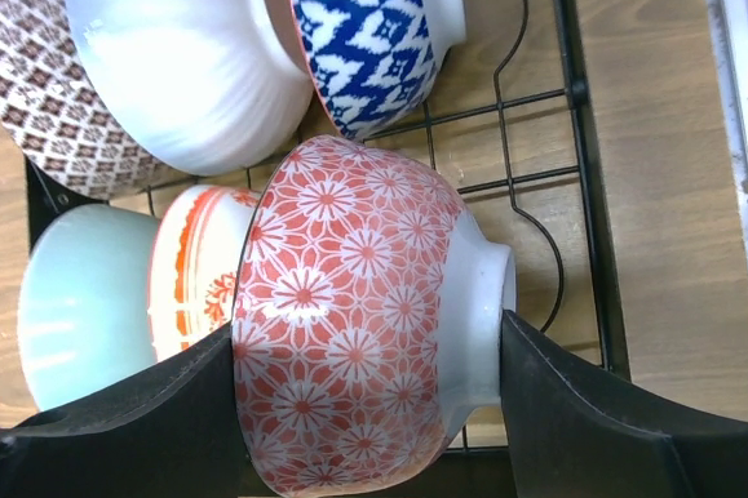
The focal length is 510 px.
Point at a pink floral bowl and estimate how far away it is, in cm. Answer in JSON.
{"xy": [374, 293], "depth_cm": 11.9}
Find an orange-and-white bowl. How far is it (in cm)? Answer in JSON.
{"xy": [204, 226], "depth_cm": 19.3}
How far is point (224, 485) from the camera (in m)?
0.109
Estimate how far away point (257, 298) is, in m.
0.116
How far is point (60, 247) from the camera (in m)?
0.208
